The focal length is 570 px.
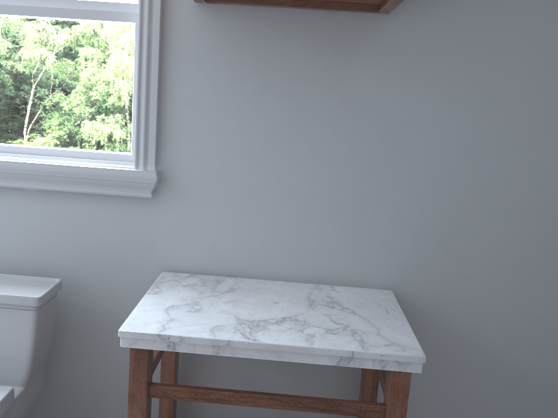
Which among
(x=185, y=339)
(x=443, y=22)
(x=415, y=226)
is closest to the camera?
(x=185, y=339)

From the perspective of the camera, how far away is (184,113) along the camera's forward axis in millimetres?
1979

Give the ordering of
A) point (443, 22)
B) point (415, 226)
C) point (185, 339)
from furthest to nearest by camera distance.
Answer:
point (415, 226) → point (443, 22) → point (185, 339)

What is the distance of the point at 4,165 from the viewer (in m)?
1.98

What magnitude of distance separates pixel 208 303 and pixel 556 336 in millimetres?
1261

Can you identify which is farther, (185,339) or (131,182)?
(131,182)

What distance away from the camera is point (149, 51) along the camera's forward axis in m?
1.92

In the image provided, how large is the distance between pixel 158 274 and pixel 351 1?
1155 millimetres

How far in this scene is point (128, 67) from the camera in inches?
539

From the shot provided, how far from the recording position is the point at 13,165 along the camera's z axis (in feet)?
6.48

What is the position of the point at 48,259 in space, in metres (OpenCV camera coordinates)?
(-0.85, 0.19, 2.09)

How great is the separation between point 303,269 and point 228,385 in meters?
0.54

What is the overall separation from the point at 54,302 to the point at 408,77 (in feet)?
4.73

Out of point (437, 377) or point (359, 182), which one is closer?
point (359, 182)

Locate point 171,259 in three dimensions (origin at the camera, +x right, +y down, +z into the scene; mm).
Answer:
(-389, 182, 2079)

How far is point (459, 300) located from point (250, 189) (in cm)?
85

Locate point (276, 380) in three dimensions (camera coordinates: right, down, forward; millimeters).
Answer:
(-9, 638, 2158)

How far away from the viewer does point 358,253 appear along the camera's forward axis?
2059mm

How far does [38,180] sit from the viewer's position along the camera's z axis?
6.56 feet

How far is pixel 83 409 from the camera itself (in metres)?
2.20

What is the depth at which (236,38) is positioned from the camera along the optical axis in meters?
1.93

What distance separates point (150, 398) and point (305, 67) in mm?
1159

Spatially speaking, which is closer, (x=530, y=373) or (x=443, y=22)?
(x=443, y=22)
